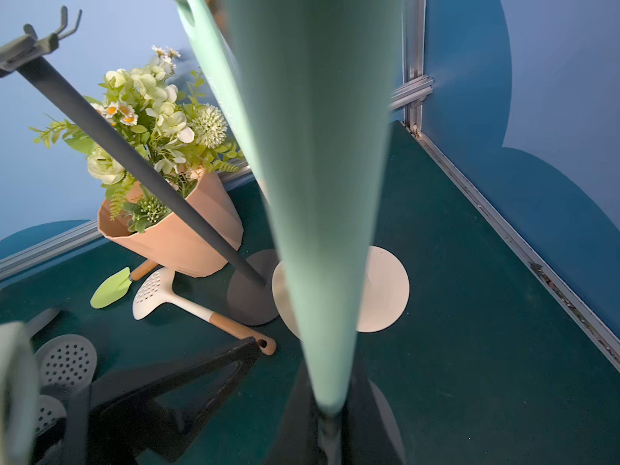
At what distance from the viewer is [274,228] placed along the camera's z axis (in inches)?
2.51

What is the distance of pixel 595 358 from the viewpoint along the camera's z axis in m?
0.308

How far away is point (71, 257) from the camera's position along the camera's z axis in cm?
72.2

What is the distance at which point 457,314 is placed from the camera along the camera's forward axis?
14.87 inches

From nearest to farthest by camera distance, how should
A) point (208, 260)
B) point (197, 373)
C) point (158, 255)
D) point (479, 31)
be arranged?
point (197, 373) < point (479, 31) < point (158, 255) < point (208, 260)

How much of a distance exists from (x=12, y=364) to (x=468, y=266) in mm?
468

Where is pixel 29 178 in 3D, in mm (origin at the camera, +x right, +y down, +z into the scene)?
(-584, -107, 559)

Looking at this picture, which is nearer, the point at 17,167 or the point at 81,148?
the point at 81,148

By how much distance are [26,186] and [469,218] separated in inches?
35.14

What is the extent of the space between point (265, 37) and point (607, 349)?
485mm

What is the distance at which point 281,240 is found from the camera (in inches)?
2.50

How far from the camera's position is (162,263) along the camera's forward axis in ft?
1.592

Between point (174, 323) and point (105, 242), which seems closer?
point (174, 323)

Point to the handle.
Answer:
[321, 202]

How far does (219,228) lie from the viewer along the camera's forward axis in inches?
19.34

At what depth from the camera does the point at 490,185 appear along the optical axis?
1.532ft

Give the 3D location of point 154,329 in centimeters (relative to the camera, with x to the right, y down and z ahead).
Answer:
(-29.8, 17.2, 52.2)

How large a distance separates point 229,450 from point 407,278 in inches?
13.64
